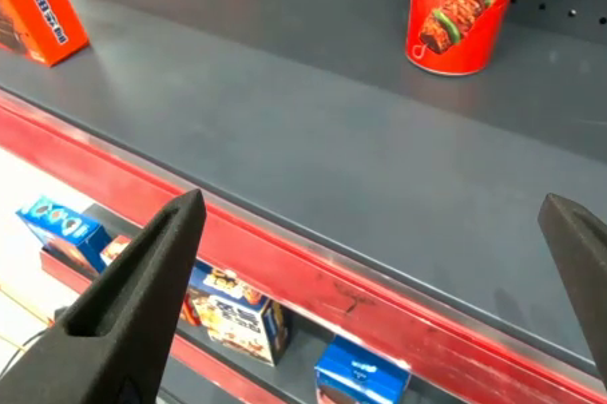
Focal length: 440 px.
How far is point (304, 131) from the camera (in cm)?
32.0
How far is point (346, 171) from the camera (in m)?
0.30
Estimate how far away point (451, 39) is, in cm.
33.8
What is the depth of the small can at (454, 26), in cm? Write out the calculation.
Physical span ~ 6.9 cm
Opposite edges: (408, 26), (499, 26)
Apparent span = 499 - 408 = 91 px
Depth = focal length * physical span / apparent span = 440 * 6.9 / 91 = 33.4 cm
